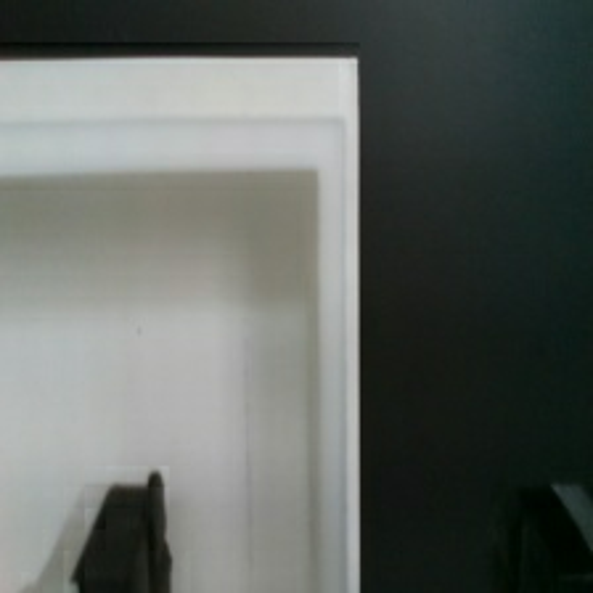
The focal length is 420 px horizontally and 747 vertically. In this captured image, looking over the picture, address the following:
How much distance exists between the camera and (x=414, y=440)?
189mm

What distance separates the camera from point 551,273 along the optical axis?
0.188 meters

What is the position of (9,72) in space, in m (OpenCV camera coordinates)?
(-0.101, -0.043, 0.145)

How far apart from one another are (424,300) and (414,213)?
0.022 meters

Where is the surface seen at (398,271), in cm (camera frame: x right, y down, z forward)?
(4.3, -0.5, 18.4)

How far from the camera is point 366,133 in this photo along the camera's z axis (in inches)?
7.02

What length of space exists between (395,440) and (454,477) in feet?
0.096

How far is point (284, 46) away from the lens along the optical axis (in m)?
0.174

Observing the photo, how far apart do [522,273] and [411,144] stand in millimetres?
61

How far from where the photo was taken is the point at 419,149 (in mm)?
181

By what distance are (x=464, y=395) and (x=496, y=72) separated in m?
0.081

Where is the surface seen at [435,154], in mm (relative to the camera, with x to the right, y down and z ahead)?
(58, -33, 182)

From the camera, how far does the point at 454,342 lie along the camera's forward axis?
18.8 centimetres

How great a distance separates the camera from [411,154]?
0.594ft

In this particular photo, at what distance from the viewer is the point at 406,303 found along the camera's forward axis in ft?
0.607

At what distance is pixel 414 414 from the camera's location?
0.189 metres

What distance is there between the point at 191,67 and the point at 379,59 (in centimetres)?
7.8
